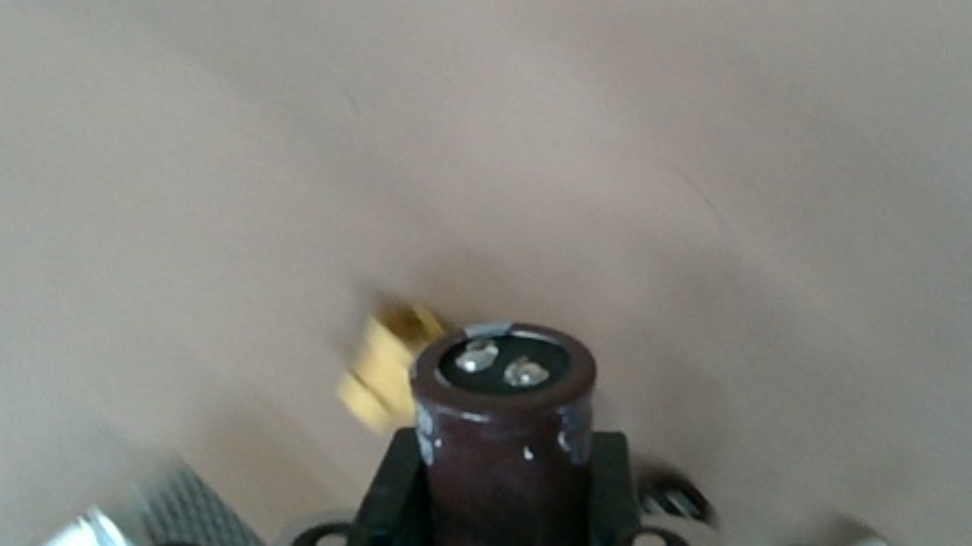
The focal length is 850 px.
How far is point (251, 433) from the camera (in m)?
0.32
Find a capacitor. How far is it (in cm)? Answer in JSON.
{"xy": [503, 391], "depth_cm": 13.2}
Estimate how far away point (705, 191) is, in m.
0.26
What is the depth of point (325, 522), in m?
0.12
